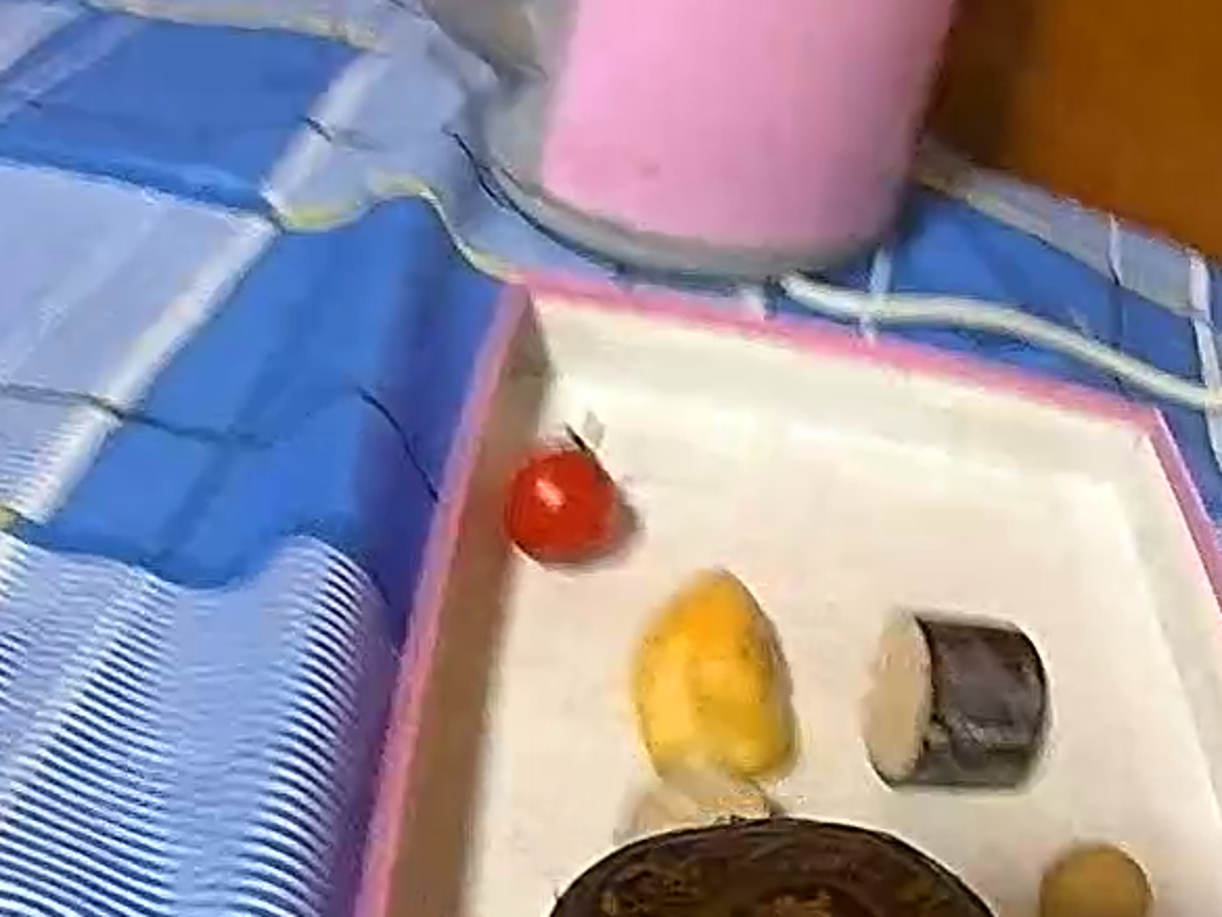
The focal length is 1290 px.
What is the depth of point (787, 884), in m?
0.109
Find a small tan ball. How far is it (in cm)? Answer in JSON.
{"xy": [1097, 901], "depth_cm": 24.3}
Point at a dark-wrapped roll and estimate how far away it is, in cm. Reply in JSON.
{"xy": [961, 702], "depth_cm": 25.1}
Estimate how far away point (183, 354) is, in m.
0.314
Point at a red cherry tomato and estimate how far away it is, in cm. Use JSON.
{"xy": [563, 503], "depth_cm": 27.8}
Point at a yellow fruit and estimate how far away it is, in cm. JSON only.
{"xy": [716, 681], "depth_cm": 24.9}
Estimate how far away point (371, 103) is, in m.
0.405
